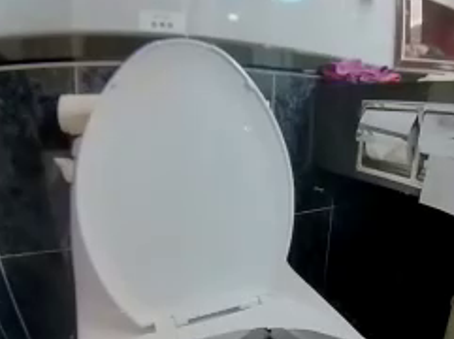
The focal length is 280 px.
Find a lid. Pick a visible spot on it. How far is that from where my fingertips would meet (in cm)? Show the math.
Where the fingertips would meet: pixel (285, 317), depth ≈ 11.0 cm
Lid: pixel (185, 208), depth ≈ 43.9 cm
Ahead = object depth - fingertip depth = 43.9 - 11.0 = 32.9 cm
Right of the fingertips ≈ -13.5 cm
Down from the fingertips ≈ -1.9 cm
Straight-line distance = √(ahead² + right² + down²) = √(32.9² + (-13.5)² + (-1.9)²) = 35.6 cm
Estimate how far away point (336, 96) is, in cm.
70.0
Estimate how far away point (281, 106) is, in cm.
74.2
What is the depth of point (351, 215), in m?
0.97
